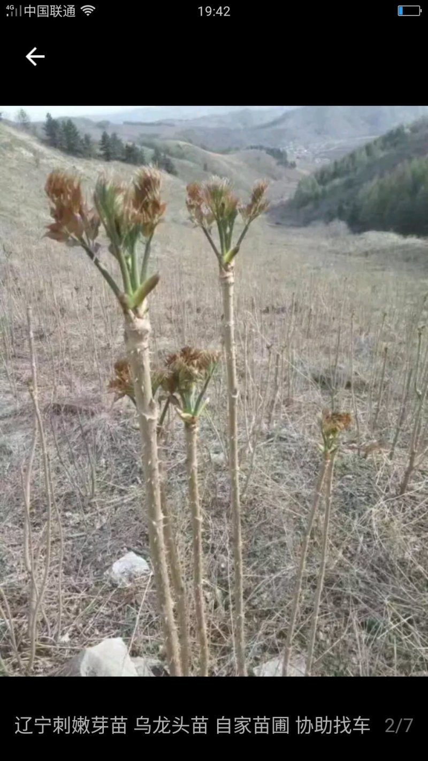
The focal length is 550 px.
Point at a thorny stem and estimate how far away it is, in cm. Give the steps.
Position in the image: (232, 462)
Edges: (226, 267), (241, 675)
Span in the image = √((241 - 226)² + (675 - 267)²) = 408 px
Actual span ≈ 61.6 cm
Depth = focal length × actual span / span in the image = 550 × 61.6 / 408 = 83.0 cm
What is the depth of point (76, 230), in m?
0.546
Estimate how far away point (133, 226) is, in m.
0.540
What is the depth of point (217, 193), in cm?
69.8
